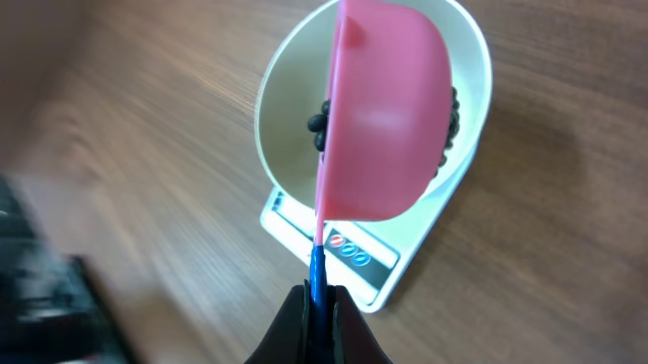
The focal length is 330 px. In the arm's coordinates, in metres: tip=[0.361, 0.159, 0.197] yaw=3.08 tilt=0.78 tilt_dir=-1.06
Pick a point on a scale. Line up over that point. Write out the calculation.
Scale: at (370, 248)
Going straight down, the gripper lands at: (438, 269)
Offset right in the image ≈ -0.052 m
Offset up in the image ≈ 0.017 m
Image right, in the arm's axes = (cos(yaw), sin(yaw)) = (cos(3.08), sin(3.08)) = (-0.998, 0.062)
Image up, in the arm's axes = (-sin(yaw), cos(yaw)) = (-0.062, -0.998)
Move = offset right · image right + offset up · image up = -0.052 · (-0.998, 0.062) + 0.017 · (-0.062, -0.998) = (0.051, -0.020) m
Target = tip + move = (0.361, 0.159) + (0.051, -0.020) = (0.412, 0.139) m
Length of the move = √(0.051² + (-0.020)²) = 0.055 m
Already lined up (within 0.02 m)? 0.055 ≥ 0.02, so no
